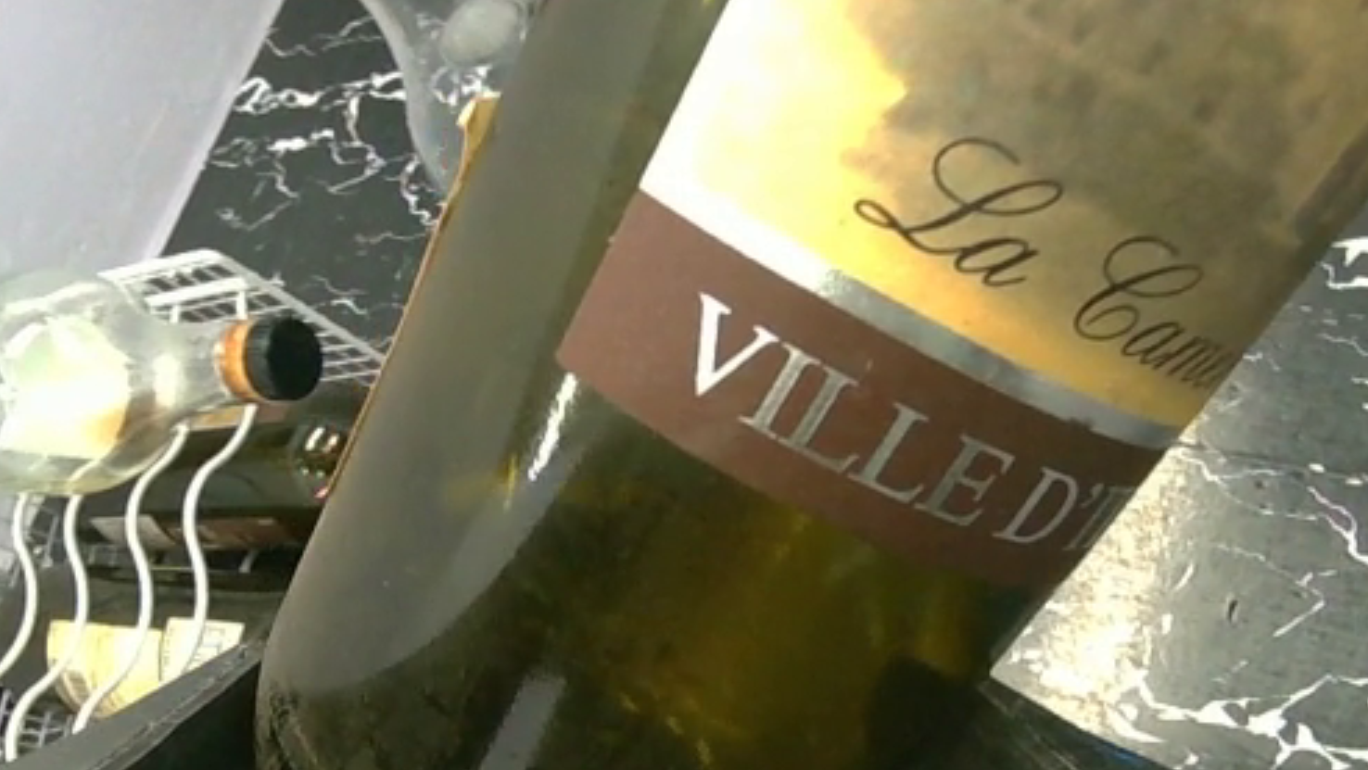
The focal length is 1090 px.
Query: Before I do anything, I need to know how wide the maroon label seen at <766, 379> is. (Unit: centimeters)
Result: 1.5 cm
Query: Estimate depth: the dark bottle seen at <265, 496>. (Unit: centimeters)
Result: 47.1 cm
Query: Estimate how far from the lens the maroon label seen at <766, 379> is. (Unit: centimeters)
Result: 8.2 cm
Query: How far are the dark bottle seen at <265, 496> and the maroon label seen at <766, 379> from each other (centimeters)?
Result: 42.0 cm
